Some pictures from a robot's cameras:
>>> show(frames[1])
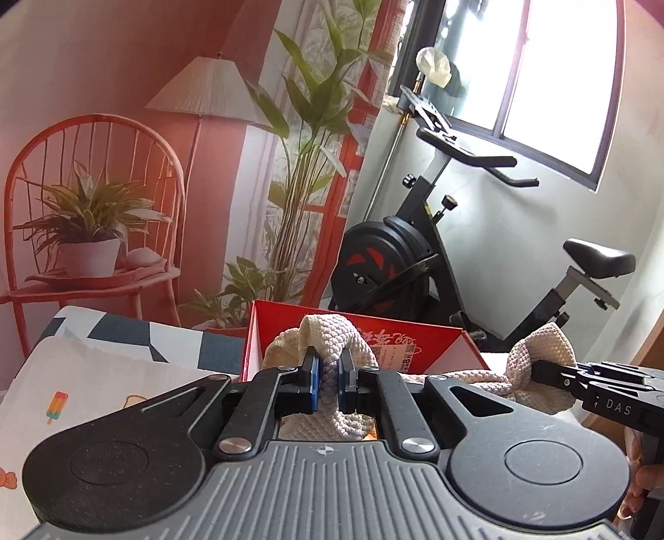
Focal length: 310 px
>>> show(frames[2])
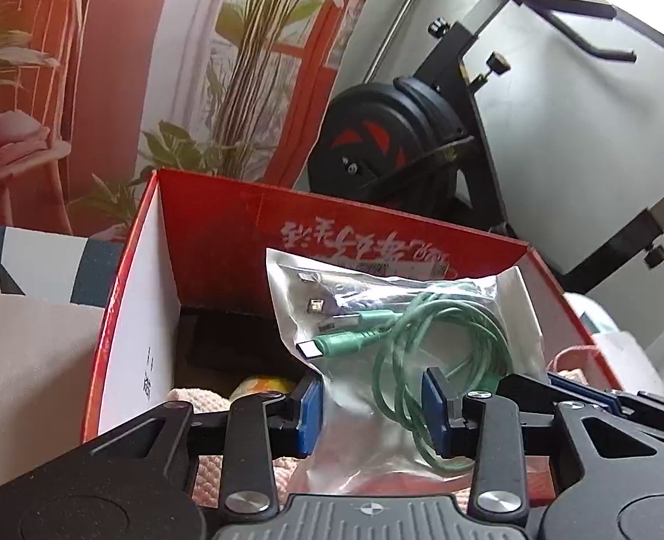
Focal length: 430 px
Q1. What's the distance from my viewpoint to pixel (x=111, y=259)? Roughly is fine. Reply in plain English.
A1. 363 millimetres, roughly.

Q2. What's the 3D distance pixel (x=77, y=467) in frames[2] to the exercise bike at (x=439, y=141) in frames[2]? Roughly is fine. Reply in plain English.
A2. About 983 millimetres, straight-line.

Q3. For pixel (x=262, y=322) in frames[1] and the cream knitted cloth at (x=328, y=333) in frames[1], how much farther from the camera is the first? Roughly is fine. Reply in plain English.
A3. Estimated 240 millimetres.

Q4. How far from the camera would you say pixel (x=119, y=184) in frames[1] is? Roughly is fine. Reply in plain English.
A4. Pixel (x=119, y=184) in frames[1] sits about 485 millimetres away.

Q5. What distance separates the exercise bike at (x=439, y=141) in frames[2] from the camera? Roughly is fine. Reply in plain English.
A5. That's 939 millimetres.

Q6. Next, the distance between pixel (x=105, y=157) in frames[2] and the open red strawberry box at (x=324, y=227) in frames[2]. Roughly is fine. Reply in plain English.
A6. About 477 millimetres.

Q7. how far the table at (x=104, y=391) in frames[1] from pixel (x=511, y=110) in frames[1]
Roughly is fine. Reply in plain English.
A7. I'd say 1630 millimetres.

